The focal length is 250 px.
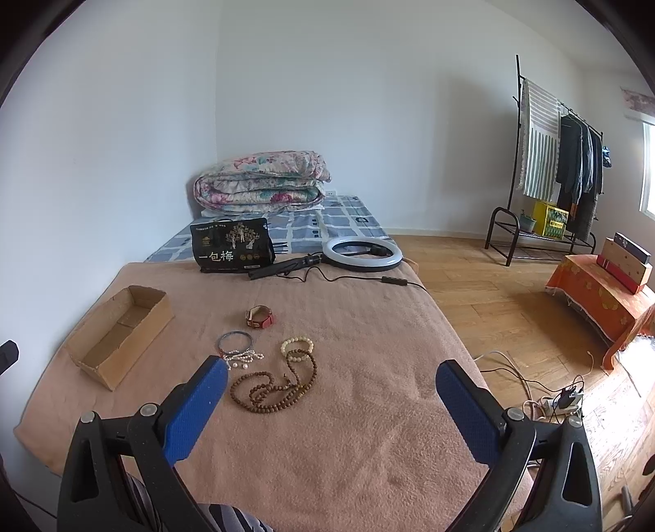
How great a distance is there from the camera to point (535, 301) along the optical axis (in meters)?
1.13

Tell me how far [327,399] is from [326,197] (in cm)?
153.9

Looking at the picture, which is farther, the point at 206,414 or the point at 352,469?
the point at 352,469

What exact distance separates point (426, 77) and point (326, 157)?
3.410 feet

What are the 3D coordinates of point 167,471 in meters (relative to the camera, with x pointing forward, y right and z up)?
(0.042, -0.043, -0.050)

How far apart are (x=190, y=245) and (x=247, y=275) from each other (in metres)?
0.46

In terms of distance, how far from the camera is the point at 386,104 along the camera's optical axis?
1428mm

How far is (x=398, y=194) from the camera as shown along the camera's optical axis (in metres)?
1.78

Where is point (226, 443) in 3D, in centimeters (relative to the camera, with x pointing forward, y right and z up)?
(27.7, -14.3, -22.1)

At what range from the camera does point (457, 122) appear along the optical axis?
1.48 metres

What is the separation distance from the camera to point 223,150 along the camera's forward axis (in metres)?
1.51

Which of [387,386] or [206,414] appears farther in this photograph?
[387,386]

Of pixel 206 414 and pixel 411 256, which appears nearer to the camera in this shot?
pixel 206 414

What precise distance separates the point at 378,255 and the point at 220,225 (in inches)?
19.38

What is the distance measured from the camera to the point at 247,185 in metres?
1.23

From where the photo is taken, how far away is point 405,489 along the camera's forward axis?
22.6 centimetres

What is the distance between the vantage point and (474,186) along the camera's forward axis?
174.7 cm

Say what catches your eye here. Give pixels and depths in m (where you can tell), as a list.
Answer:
- box (119,336): 0.422 m
- pearl strand (244,359)
- cream bead bracelet (297,348)
- dark bead necklace (274,387)
